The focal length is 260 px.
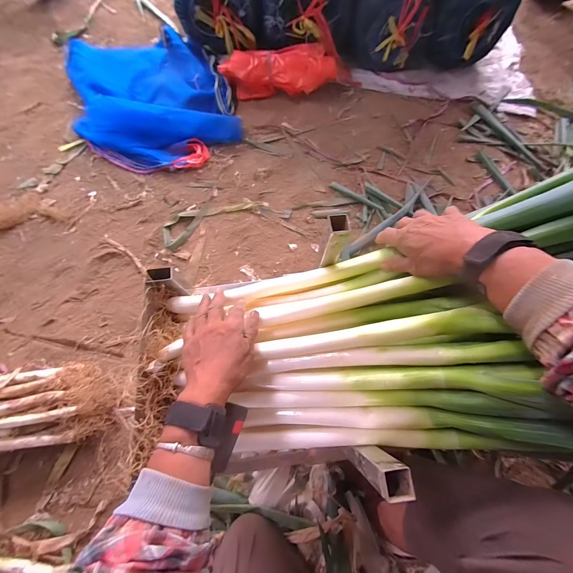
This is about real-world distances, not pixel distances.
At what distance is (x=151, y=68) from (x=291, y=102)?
50.7 centimetres

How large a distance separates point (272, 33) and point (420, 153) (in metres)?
0.656

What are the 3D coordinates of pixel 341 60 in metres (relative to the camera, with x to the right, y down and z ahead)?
(0.197, -0.812, 0.930)

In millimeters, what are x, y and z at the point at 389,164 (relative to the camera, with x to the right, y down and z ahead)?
(340, -404, 856)

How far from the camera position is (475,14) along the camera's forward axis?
0.844 m

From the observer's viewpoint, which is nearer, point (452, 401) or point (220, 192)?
point (452, 401)

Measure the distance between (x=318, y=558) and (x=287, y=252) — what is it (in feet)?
2.133

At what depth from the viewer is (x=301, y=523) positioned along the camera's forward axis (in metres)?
0.488

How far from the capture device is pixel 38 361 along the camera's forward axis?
60.3cm

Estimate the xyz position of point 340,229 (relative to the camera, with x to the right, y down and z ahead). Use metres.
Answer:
(0.065, -0.068, 0.313)

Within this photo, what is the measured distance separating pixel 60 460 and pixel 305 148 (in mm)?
1035

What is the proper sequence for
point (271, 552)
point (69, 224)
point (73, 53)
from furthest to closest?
point (73, 53), point (69, 224), point (271, 552)

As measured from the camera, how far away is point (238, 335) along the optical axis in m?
0.308

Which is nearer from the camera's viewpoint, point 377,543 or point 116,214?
point 377,543

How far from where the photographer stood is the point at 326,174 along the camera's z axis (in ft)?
2.726

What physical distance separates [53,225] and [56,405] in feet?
1.611

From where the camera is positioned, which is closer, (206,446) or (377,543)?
(206,446)

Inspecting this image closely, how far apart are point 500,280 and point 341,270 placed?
193 mm

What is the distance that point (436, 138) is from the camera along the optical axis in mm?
882

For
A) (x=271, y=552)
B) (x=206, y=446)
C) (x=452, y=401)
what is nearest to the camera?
(x=206, y=446)

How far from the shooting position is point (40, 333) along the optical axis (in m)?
0.627

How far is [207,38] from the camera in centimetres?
92.3

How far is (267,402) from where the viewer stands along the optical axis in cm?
34.0
